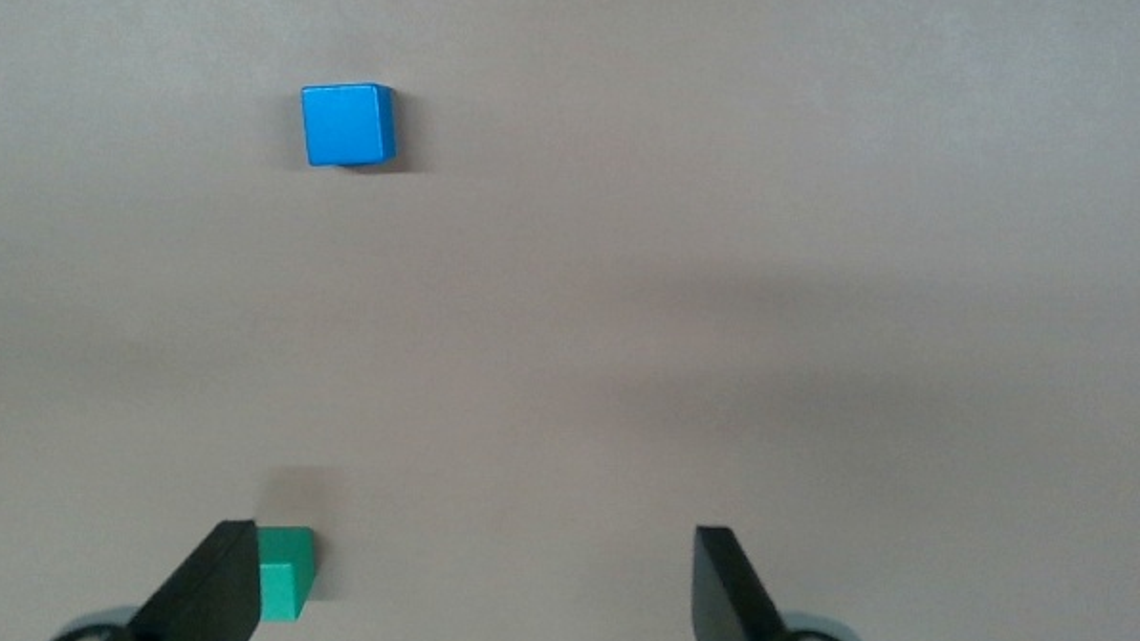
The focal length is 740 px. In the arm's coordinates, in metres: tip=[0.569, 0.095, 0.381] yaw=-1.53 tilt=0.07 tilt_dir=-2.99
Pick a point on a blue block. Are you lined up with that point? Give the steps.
Blue block: at (347, 119)
Spot straight below the gripper: (508, 260)
Gap right in the image ≈ -0.101 m
Gap up in the image ≈ 0.101 m
Image right, in the arm's axes = (cos(yaw), sin(yaw)) = (cos(-1.53), sin(-1.53)) = (0.041, -0.999)
Image up, in the arm's axes = (-sin(yaw), cos(yaw)) = (0.999, 0.041)
Move = gap right × image right + gap up × image up = -0.101 × (0.041, -0.999) + 0.101 × (0.999, 0.041) = (0.097, 0.105) m
New position = tip + move = (0.569, 0.095) + (0.097, 0.105) = (0.666, 0.200) m
Distance to move = √(0.097² + 0.105²) = 0.143 m
Lined up (within 0.02 m)? 0.143 ≥ 0.02, so no
